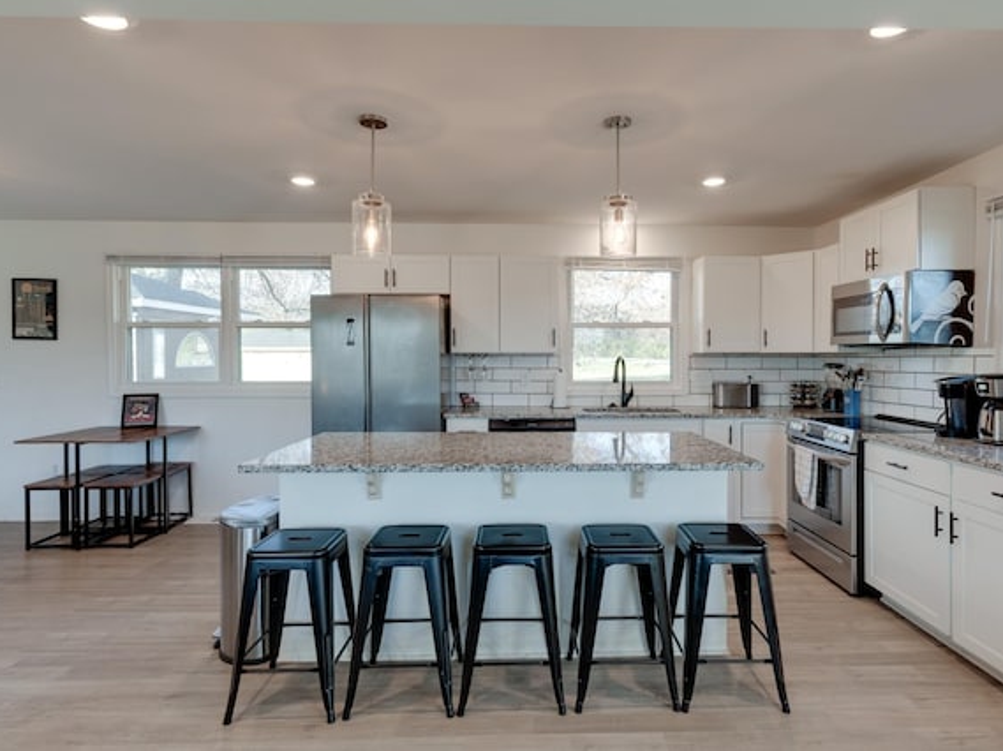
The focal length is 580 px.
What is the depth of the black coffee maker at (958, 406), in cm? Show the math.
Edges: (955, 376), (965, 438)
True span ≈ 31.2 cm
Apparent span = √((965 − 955)² + (438 − 376)²) = 63 px
Distance from the camera = focal length × true span ÷ apparent span = 580 × 31.2 ÷ 63 = 287.2 cm
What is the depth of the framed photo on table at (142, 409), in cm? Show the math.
Edges: (121, 411), (159, 411)
True span ≈ 29.6 cm
Apparent span = 159 − 121 = 38 px
Distance from the camera = focal length × true span ÷ apparent span = 580 × 29.6 ÷ 38 = 451.8 cm
